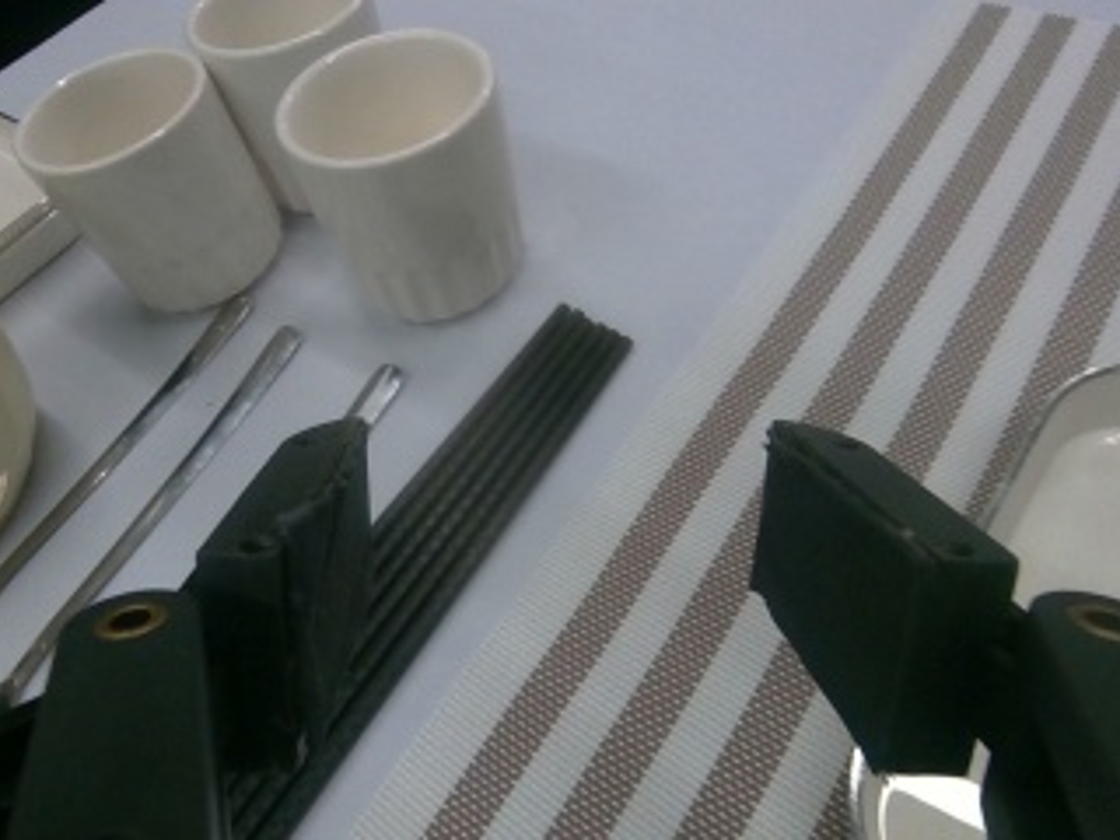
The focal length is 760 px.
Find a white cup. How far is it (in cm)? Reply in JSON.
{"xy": [134, 155], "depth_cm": 21.9}
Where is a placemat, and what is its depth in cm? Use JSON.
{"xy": [1006, 253], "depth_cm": 23.1}
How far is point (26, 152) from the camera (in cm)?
23.1
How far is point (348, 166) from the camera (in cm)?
19.8
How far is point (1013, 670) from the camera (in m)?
0.068
